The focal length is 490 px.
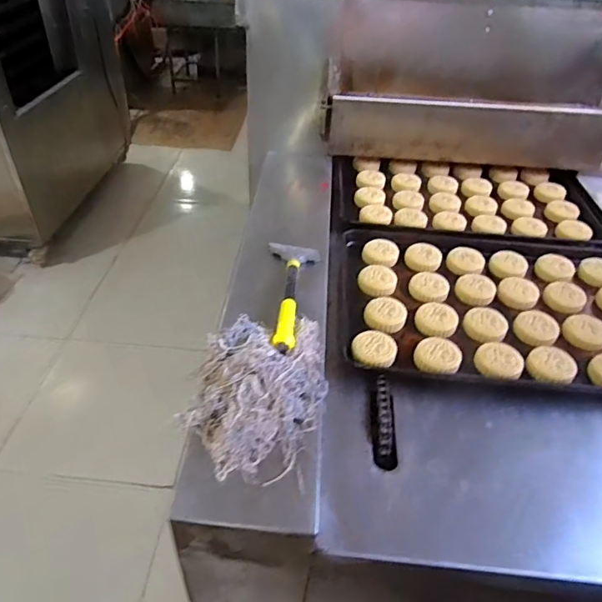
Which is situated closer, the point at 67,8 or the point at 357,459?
the point at 357,459

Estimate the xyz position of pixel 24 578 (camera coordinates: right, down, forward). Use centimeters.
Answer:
(-74.0, 74.2, 126.2)

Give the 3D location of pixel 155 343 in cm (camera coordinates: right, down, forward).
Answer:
(-63.4, 18.5, 209.3)

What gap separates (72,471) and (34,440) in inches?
6.83

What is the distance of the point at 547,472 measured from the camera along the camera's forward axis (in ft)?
2.40

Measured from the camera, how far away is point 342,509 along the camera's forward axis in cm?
63.2

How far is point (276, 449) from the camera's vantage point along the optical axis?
2.062 feet

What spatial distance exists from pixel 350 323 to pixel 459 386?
0.22m

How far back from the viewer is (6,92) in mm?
1889

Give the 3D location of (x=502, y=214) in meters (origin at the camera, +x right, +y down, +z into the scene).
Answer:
(0.470, -0.201, 1.157)

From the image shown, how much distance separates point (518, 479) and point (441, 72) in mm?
936

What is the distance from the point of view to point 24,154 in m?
2.05

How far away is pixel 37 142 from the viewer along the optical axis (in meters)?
2.14

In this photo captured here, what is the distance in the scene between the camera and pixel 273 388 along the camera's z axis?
660mm

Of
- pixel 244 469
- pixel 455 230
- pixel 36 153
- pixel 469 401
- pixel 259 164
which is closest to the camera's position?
pixel 244 469

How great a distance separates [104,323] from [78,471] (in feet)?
2.18

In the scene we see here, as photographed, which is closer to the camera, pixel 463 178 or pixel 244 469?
pixel 244 469

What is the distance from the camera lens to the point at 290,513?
576 mm

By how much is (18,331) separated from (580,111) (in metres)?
2.05

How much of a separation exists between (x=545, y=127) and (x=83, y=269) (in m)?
1.84

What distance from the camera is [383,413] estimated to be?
2.403 feet

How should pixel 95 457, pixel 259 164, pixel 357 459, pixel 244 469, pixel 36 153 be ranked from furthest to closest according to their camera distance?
pixel 36 153 → pixel 95 457 → pixel 259 164 → pixel 357 459 → pixel 244 469
